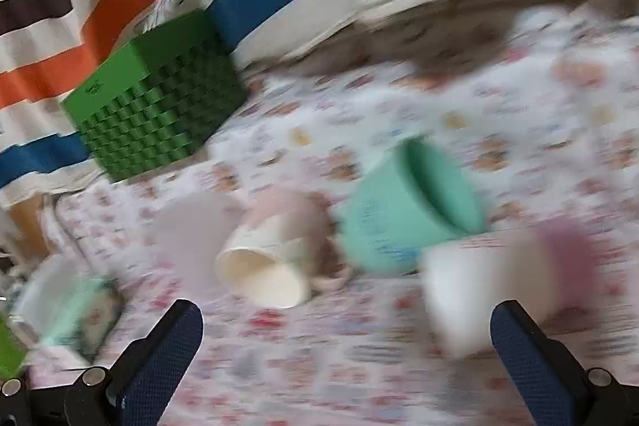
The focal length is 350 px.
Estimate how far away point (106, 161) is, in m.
0.356
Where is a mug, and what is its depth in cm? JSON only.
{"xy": [270, 235], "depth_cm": 28.5}
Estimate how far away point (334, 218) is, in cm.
35.9
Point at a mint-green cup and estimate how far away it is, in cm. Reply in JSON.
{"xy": [418, 201], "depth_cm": 22.4}
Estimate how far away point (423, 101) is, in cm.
26.0
